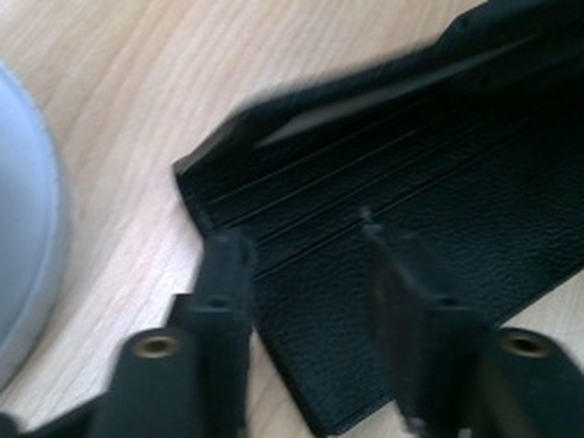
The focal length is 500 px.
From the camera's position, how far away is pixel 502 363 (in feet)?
0.225

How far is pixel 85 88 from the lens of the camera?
7.51 inches

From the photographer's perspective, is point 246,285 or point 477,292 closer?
point 246,285

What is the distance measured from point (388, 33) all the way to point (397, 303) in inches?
6.64

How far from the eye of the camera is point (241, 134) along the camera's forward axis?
0.486 ft

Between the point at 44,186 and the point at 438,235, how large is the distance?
137 mm

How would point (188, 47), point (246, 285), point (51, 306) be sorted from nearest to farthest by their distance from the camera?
point (246, 285), point (51, 306), point (188, 47)

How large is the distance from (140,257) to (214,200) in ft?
0.106

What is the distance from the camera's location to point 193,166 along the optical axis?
0.171 meters

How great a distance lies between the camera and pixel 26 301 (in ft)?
0.474

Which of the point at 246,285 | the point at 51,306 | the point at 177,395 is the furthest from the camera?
the point at 51,306

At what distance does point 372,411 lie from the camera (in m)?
0.157

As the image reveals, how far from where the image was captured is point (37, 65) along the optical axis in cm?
19.1

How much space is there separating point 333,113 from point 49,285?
0.104m

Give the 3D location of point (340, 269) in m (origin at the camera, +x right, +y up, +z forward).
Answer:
(0.016, -0.017, 0.171)

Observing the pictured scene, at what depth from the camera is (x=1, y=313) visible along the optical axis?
0.142 m

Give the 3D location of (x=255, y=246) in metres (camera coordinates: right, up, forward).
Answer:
(-0.013, -0.010, 0.170)

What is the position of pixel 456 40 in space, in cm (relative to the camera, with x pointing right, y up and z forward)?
(4.8, 5.2, 15.0)

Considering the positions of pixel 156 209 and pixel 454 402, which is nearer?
pixel 454 402

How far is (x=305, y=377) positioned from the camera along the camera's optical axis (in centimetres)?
15.7

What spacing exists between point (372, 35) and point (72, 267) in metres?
0.157

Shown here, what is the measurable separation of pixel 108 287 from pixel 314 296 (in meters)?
0.070

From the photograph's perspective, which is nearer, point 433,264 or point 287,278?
point 433,264
